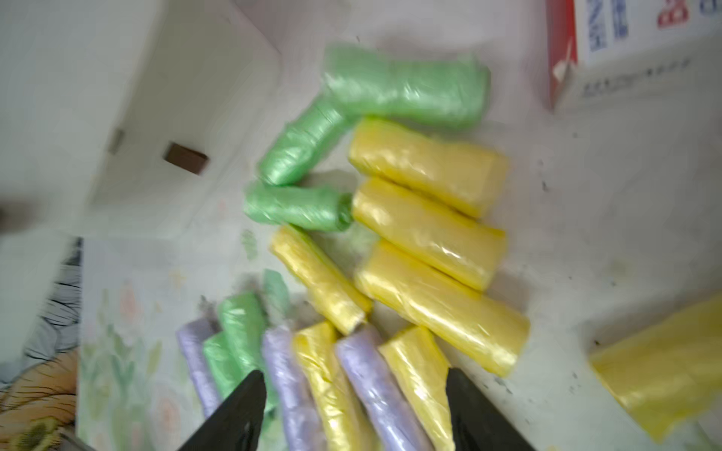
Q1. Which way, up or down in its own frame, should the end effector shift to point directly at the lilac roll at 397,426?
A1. down

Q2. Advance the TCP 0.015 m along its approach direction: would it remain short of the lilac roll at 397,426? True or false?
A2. True.

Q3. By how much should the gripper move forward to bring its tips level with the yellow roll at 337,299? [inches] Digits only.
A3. 3.5

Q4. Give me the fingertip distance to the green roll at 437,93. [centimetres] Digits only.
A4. 16.0

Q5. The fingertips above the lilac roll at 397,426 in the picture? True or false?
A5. True.

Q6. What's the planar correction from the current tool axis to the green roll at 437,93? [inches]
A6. 2.0 right, 3.6 up

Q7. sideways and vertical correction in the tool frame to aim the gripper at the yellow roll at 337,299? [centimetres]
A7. 1.5 left, 3.9 down

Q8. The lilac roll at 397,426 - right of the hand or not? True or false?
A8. True.

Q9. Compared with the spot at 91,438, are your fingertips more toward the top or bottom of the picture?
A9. Top.

